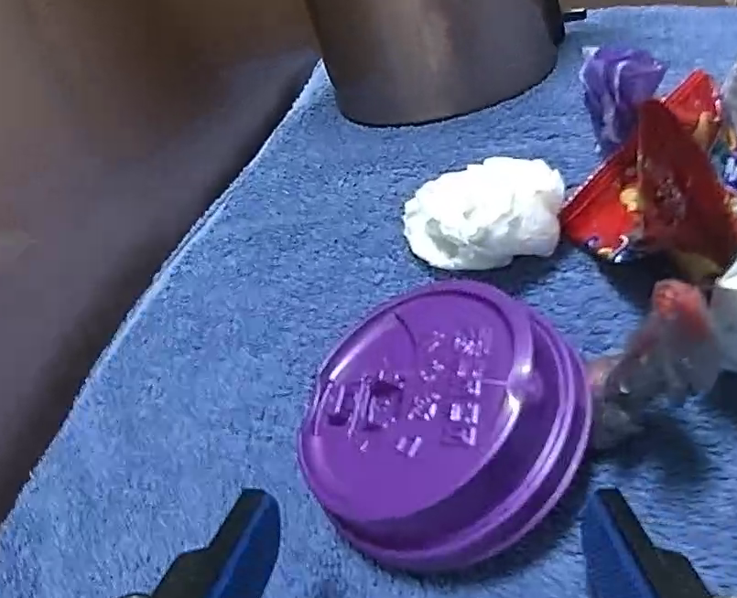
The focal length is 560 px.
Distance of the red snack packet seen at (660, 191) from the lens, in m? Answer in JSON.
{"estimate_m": 0.137}
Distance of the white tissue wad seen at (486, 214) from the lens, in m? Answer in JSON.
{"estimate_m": 0.189}
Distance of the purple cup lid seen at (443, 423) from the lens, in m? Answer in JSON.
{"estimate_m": 0.131}
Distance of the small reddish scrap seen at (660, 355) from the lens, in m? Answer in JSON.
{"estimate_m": 0.103}
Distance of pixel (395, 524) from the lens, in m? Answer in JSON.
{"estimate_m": 0.122}
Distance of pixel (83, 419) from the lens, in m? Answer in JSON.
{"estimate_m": 0.234}
